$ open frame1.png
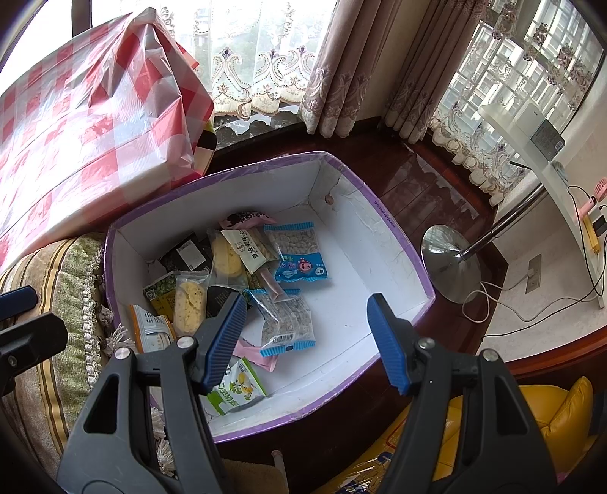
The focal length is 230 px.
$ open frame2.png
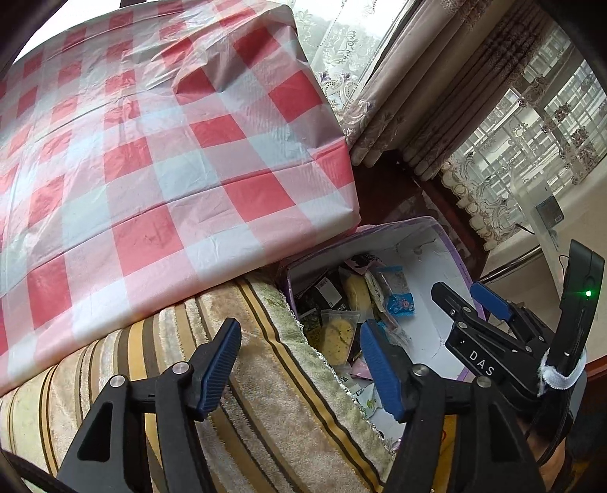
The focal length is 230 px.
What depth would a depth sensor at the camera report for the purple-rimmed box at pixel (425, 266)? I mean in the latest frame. 410 millimeters
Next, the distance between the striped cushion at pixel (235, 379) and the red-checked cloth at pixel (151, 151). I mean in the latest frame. 238 millimeters
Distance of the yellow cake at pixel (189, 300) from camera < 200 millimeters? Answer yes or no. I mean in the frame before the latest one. No
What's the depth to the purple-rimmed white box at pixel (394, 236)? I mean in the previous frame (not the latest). 278 millimeters
